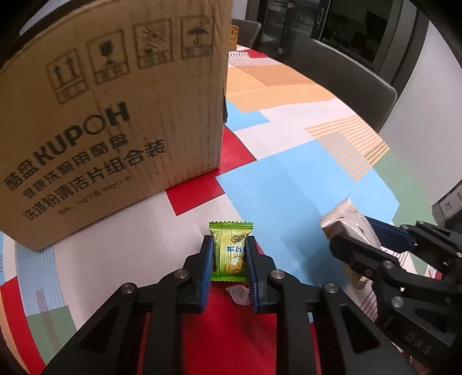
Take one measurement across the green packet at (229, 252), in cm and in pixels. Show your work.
True size ≈ 4.2 cm
Edge pixels: (229, 281), (231, 221)
Size in the image = √((231 - 229)² + (281 - 221)²) = 60 px
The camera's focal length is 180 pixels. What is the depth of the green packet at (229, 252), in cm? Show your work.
Depth = focal length · true size / size in the image = 180 · 4.2 / 60 = 12.6 cm
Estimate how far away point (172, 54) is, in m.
0.06
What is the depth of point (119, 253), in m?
0.12
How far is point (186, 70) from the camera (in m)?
0.07
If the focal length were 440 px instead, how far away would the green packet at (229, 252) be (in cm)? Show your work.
Depth = focal length · true size / size in the image = 440 · 4.2 / 60 = 30.8 cm
